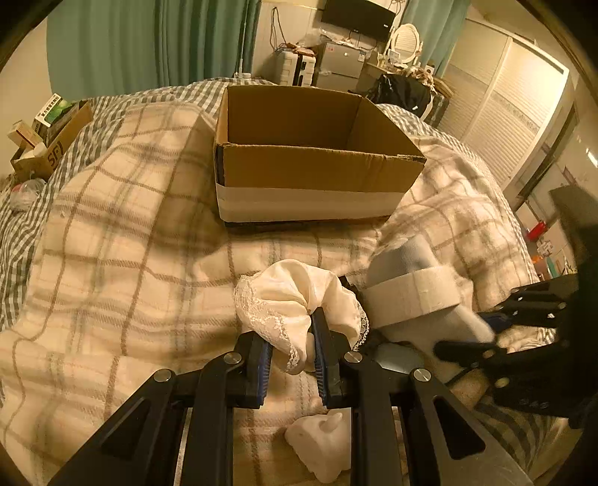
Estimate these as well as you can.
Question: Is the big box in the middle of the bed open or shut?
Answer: It's open at the top.

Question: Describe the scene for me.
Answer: A gripper is working over a bed in a bedroom, with a cream lace-edged cloth item between its jaws and other light fabric items nearby. A cardboard box sits on the bedding beyond them, and another gripper arm reaches in from the right. Teal curtains, a suitcase, a mirror and a louvered closet are in the background.

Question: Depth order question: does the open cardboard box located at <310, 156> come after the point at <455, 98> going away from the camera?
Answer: No.

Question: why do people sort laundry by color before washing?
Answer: It keeps dye from dark clothes from bleeding onto lighter ones.

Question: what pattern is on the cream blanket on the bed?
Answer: It has a plaid pattern of brownish and grey lines.

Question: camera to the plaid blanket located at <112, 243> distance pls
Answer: 0.156 m.

